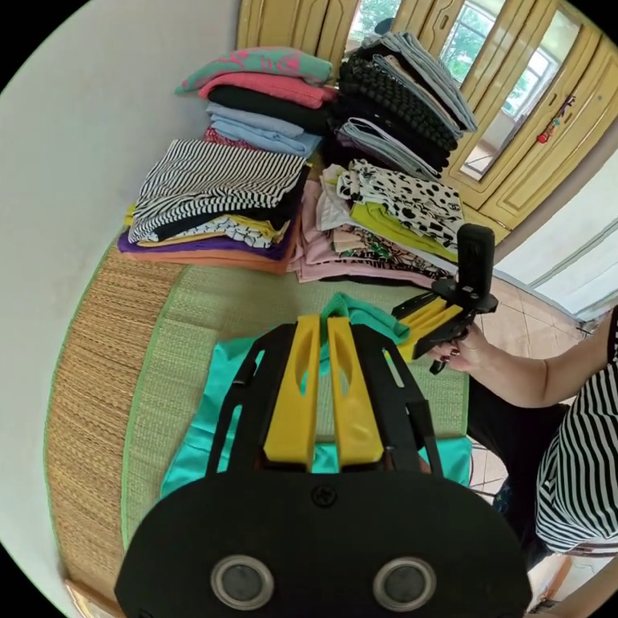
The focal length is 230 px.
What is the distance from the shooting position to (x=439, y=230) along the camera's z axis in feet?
1.931

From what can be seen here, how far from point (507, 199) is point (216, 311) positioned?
1.987m

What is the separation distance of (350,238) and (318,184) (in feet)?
1.076

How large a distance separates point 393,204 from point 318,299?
0.350 meters

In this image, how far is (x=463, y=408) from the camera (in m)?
0.548

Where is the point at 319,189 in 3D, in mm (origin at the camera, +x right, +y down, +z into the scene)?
(34, -452, 791)

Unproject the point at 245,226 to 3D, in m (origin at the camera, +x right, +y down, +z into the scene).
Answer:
(-0.158, -0.206, 0.534)

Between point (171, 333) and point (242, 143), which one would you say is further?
point (242, 143)

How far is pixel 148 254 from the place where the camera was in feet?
1.950

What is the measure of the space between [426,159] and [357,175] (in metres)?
0.477

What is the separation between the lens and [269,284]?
0.668 metres

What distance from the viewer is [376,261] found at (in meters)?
0.680

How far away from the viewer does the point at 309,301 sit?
2.182 ft

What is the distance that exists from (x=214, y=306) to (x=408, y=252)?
0.599m

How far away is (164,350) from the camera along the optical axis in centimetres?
55.2

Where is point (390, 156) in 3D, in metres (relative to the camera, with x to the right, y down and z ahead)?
(0.332, -0.651, 0.796)

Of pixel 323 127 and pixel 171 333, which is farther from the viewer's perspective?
pixel 323 127

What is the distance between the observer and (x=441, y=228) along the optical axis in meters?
0.587

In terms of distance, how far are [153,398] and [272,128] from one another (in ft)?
3.459

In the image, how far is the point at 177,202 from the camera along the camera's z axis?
49.8cm

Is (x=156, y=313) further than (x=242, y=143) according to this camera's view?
No
